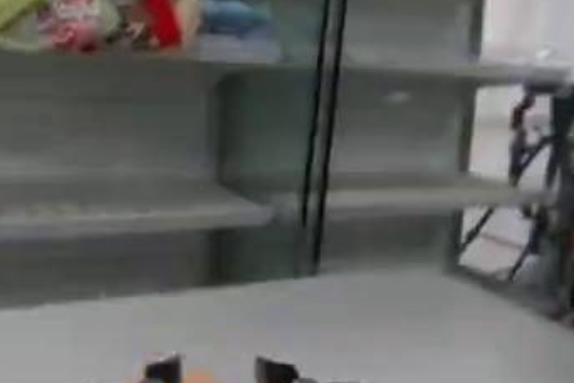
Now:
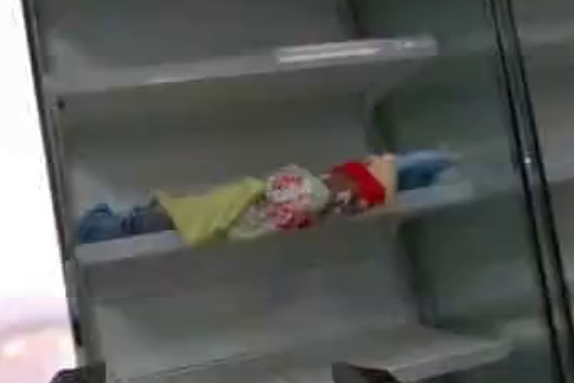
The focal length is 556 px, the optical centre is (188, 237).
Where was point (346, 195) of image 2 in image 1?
[139, 28]
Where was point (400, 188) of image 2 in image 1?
[200, 35]
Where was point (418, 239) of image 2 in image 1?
[234, 97]
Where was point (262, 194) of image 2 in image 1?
[45, 3]
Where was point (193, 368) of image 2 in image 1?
out of view
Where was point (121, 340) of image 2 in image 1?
out of view
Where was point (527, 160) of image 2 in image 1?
[329, 35]
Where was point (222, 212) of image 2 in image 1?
out of view
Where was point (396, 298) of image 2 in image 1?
[200, 151]
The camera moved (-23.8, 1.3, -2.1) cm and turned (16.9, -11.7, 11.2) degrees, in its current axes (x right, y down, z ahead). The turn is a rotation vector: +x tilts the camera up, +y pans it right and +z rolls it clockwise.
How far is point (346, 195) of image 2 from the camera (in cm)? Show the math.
Same point in image 1: (139, 28)
Lens distortion: small
Corrected for the turn = (139, 28) rotated by (-16.9, 11.7, -11.2) degrees = (231, 203)
Parallax in x = 231 − 346 = -115 px
Pixels from centre = 231 − 188 = 43 px
Depth = (focal length × move right − pixels from centre × move ahead) / parallax = (556 × (-23.8) − 43 × (-2.1)) / (-115) = (-13232.8 − (-90.3)) / (-115) = -13142.5 / (-115) = 114.3 cm
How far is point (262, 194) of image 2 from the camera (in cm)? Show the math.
Same point in image 1: (45, 3)
Lens distortion: small
Corrected for the turn = (45, 3) rotated by (-16.9, 11.7, -11.2) degrees = (144, 201)
Parallax in x = 144 − 262 = -118 px
Pixels from centre = 144 − 188 = -44 px
Depth = (focal length × move right − pixels from centre × move ahead) / parallax = (556 × (-23.8) − (-44) × (-2.1)) / (-118) = (-13232.8 − 92.4) / (-118) = -13325.2 / (-118) = 112.9 cm
